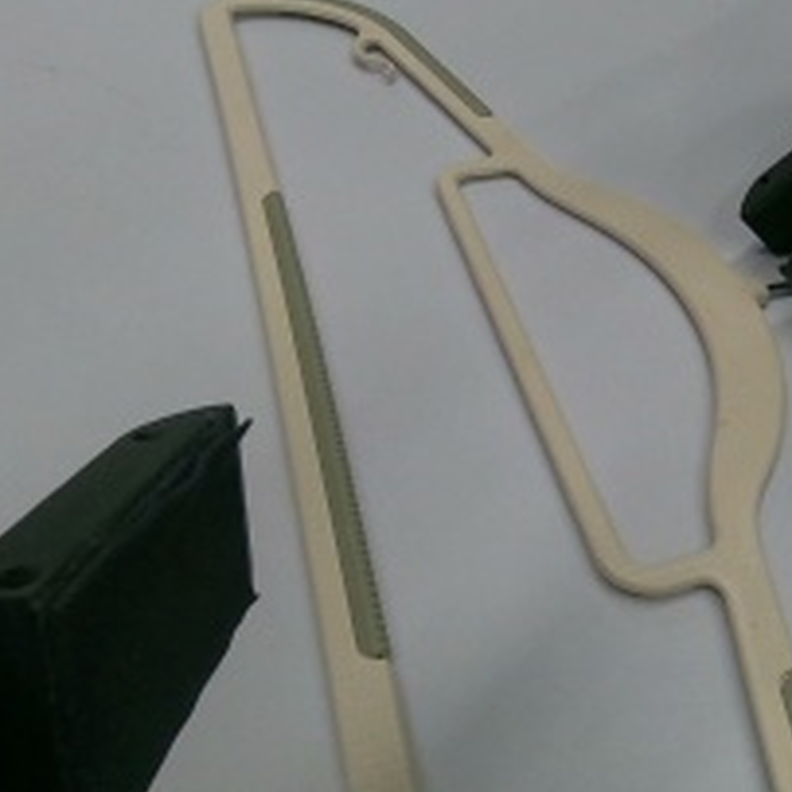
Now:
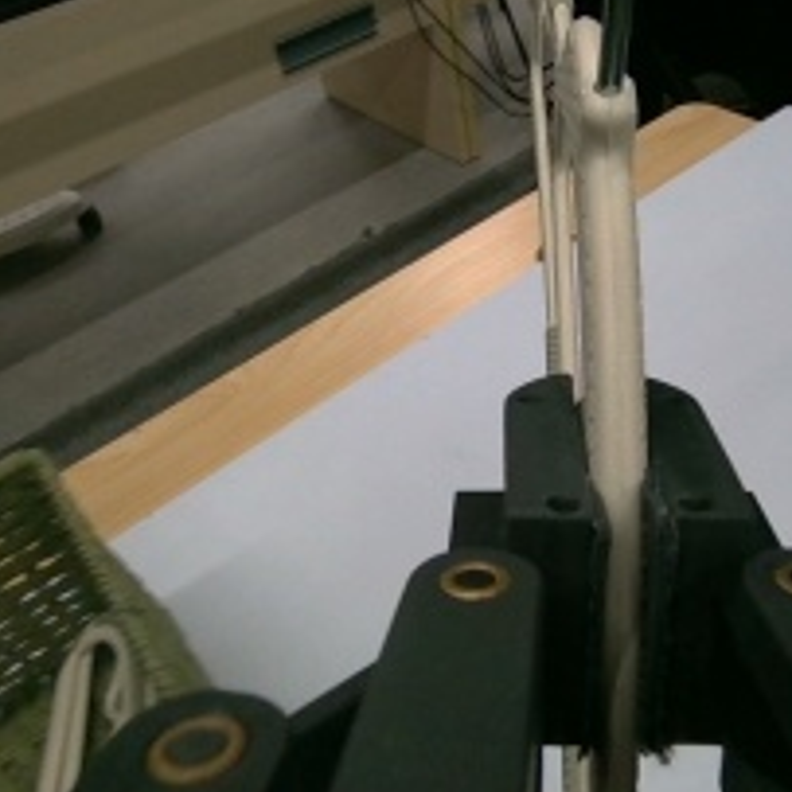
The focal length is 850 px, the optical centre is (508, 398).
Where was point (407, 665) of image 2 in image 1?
on the gripper
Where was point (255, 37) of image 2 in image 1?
out of view
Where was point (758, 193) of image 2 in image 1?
out of view
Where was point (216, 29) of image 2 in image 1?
out of view
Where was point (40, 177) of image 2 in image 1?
out of view
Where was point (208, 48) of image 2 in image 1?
out of view
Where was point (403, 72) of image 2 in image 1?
out of view
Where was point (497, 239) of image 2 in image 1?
out of view
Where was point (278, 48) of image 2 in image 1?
out of view
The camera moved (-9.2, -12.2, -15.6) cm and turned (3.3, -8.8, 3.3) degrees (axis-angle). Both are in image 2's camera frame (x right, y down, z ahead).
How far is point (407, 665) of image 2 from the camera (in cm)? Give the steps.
Match in image 1: it moves with the camera, so can't triangulate
Depth by eye ≈ 6.2 cm
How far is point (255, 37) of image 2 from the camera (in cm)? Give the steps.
Match in image 1: out of view, so can't triangulate
Depth by eye ≈ 144.0 cm
